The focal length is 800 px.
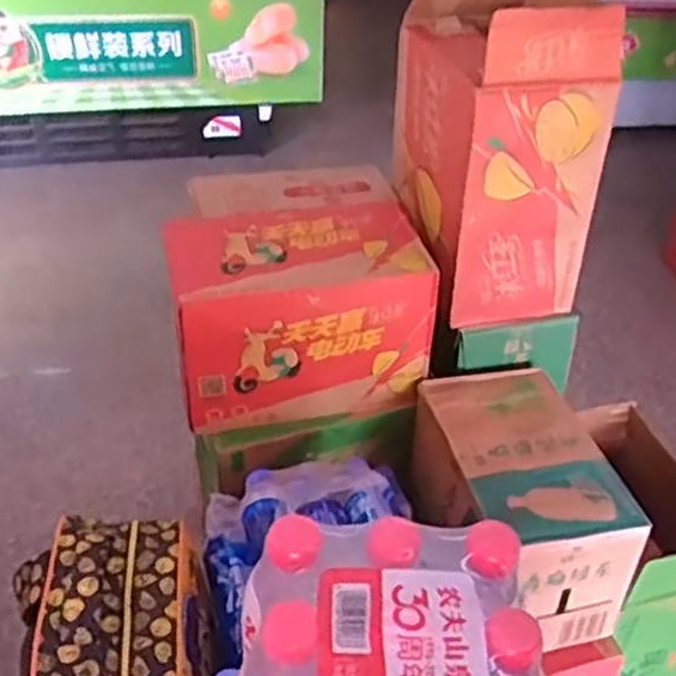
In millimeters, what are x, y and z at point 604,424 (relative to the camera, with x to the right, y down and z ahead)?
(459, 148, 1368)

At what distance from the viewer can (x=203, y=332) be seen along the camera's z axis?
3.238 feet

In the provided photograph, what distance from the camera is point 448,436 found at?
1069mm

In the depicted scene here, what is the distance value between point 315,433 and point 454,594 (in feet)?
2.31

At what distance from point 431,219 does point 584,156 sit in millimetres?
229

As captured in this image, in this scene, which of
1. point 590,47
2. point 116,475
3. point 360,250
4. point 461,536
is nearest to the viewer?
point 461,536

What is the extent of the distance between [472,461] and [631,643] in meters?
0.41

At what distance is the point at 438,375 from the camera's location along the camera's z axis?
1167mm

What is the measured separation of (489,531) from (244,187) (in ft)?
2.98

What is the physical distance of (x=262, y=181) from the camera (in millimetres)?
1316

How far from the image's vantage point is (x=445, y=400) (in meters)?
1.12

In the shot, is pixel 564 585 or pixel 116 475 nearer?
pixel 564 585

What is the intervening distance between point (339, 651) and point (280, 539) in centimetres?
8.5

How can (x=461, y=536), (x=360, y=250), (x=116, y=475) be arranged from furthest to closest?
(x=116, y=475), (x=360, y=250), (x=461, y=536)

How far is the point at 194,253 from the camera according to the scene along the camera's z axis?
104.8 centimetres

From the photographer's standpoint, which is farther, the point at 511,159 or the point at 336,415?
the point at 336,415

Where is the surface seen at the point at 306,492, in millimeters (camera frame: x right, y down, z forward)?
(-38, 187, 973)

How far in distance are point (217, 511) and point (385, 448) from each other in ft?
0.97

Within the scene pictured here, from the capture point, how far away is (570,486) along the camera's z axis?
0.98m

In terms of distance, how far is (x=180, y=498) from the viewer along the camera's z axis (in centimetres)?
217.8

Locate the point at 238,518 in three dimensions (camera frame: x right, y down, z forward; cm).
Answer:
(-12.2, 22.2, 98.8)

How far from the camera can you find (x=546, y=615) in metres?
1.00

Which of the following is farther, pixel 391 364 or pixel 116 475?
pixel 116 475
